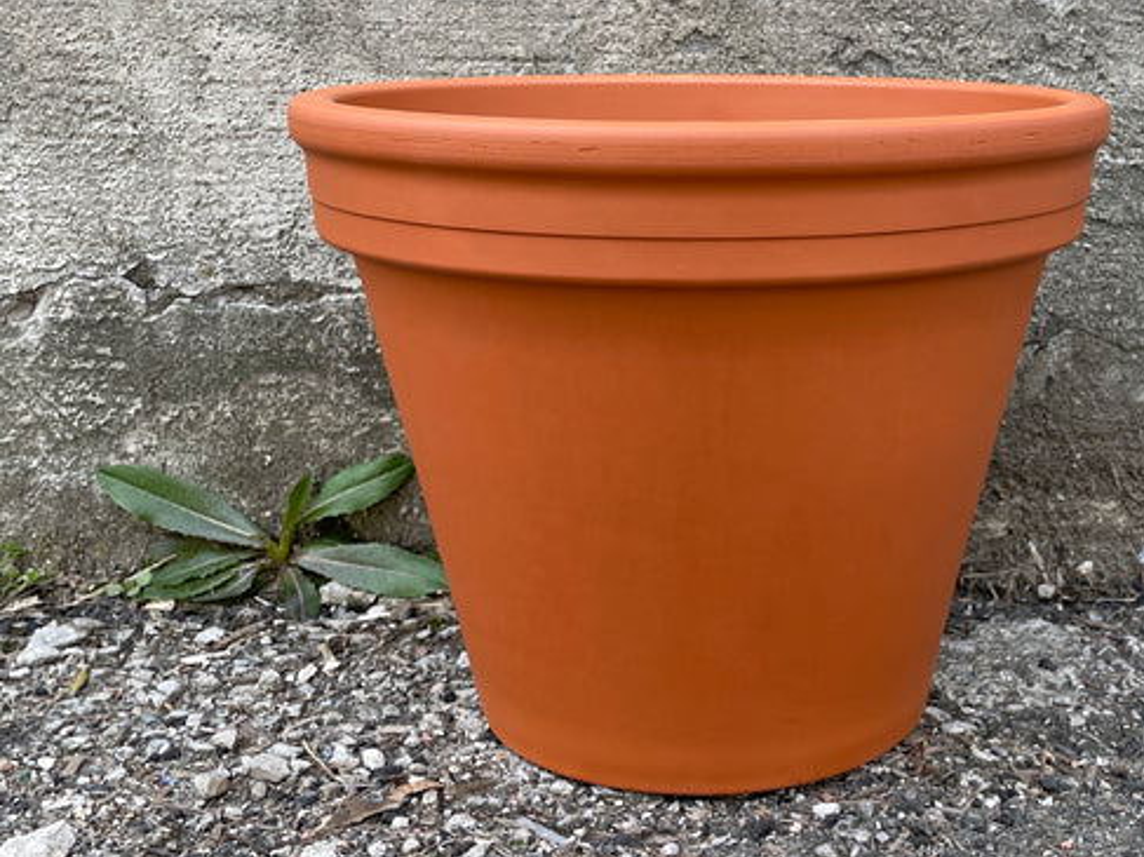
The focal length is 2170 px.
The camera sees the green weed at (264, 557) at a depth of 1.00 metres.
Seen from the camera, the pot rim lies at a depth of 0.72 metres.
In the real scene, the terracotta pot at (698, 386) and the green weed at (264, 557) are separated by 0.32 metres, point to point.
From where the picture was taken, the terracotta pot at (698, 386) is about 0.77 metres away.
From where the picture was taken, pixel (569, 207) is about 0.74 metres away.
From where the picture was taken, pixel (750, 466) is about 0.78 metres away.
